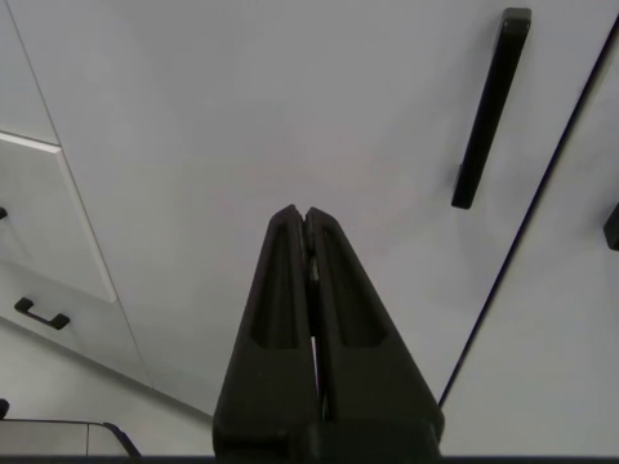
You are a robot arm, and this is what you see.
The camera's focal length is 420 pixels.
[INFO] depth reading for the surface at (555, 263): 261 mm
[INFO] Distance (the surface at (555, 263), the white cabinet door at (250, 103)): 214 mm
[INFO] the white cabinet door at (250, 103) camera range: 281 mm
[INFO] shallower of the surface at (617, 93) and the surface at (150, 87): the surface at (617, 93)
[INFO] nearer item, the surface at (424, 77) vs the surface at (520, 389): the surface at (424, 77)
